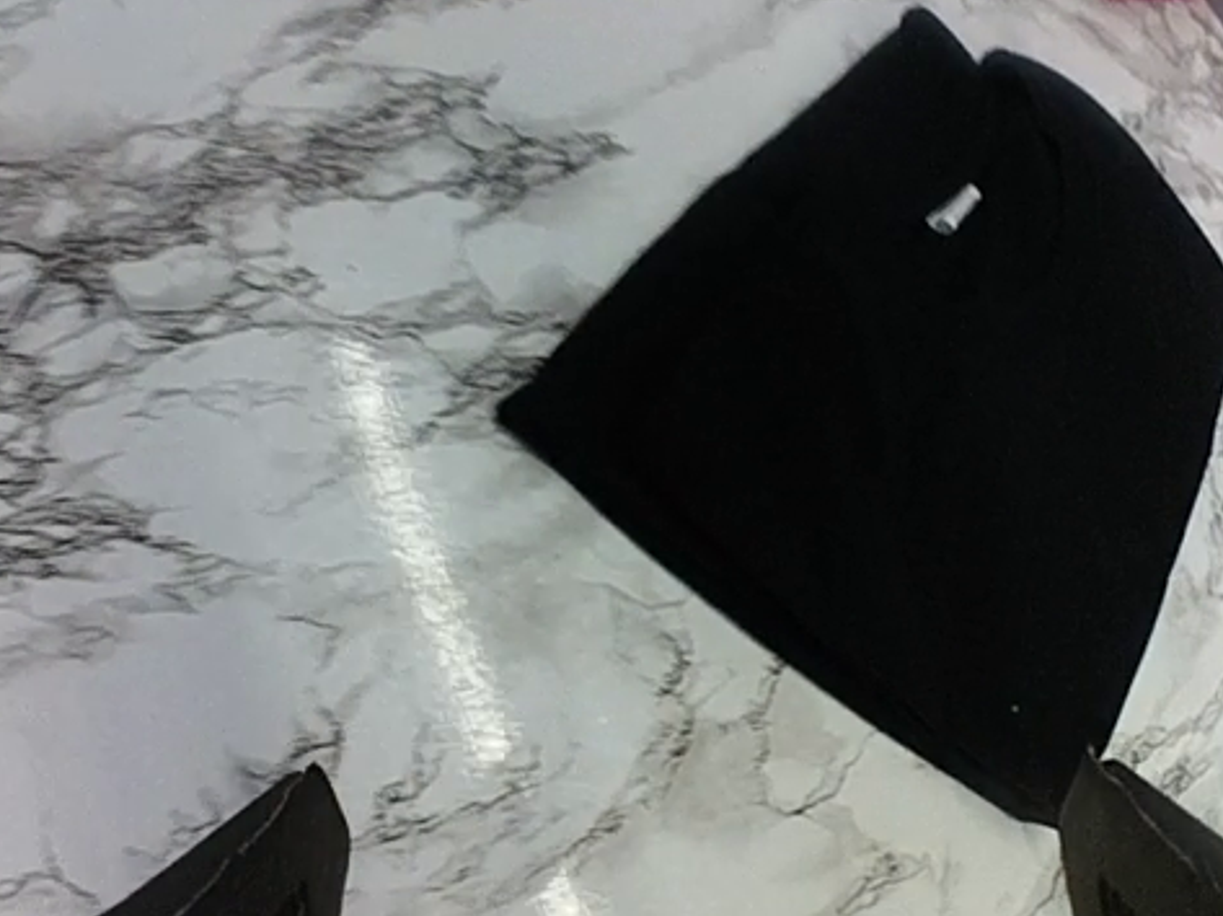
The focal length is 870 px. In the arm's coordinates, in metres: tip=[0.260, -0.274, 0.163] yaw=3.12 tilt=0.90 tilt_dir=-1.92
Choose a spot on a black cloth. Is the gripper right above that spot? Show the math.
Black cloth: pixel (906, 443)
Where the gripper would land: (503, 773)
Offset right in the picture ≈ 0.135 m
Offset up in the picture ≈ 0.109 m
Picture right, in the arm's axes = (cos(yaw), sin(yaw)) = (cos(3.12), sin(3.12)) = (-1.000, 0.022)
Picture up, in the arm's axes = (-sin(yaw), cos(yaw)) = (-0.022, -1.000)
Move = offset right · picture right + offset up · picture up = 0.135 · (-1.000, 0.022) + 0.109 · (-0.022, -1.000) = (-0.137, -0.106) m
New position = tip + move = (0.260, -0.274) + (-0.137, -0.106) = (0.123, -0.380) m
Length of the move = √((-0.137)² + (-0.106)²) = 0.173 m
Lined up (within 0.02 m)? 0.173 ≥ 0.02, so no
